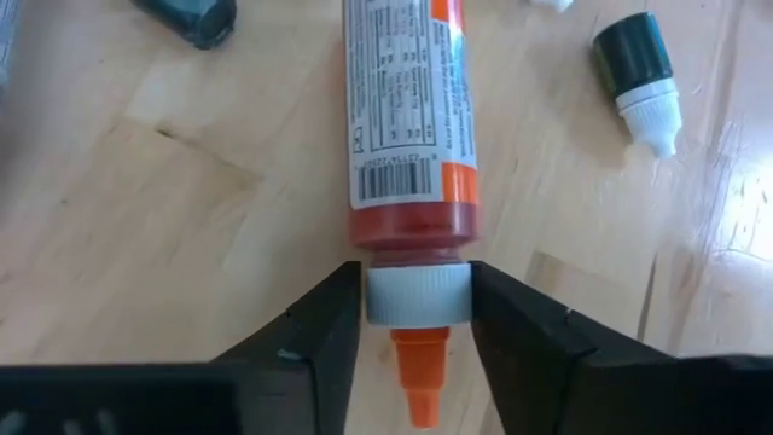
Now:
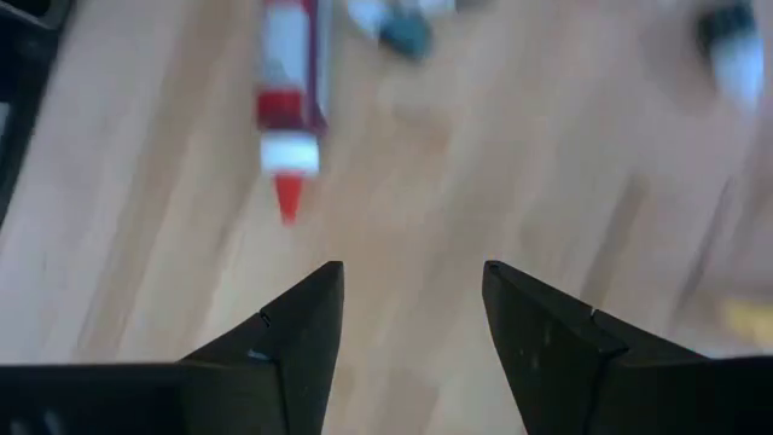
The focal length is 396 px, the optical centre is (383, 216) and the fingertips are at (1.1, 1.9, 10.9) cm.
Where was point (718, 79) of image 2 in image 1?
[630, 130]
